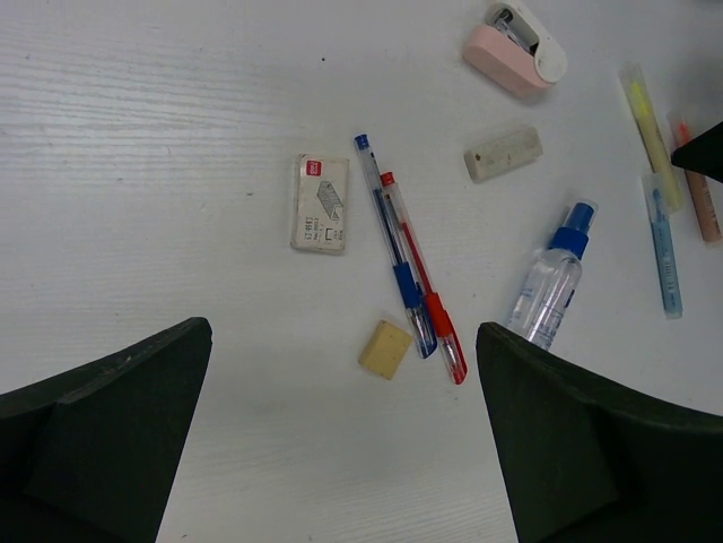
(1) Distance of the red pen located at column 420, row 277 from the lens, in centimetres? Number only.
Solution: 29.0
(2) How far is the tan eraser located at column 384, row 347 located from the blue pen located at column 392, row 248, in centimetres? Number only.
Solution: 6.3
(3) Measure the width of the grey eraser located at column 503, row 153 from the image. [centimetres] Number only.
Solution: 2.2
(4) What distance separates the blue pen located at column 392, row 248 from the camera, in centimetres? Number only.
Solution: 28.4
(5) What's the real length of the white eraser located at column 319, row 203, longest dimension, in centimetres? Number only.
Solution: 5.4
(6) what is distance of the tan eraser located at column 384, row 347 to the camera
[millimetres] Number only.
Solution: 279
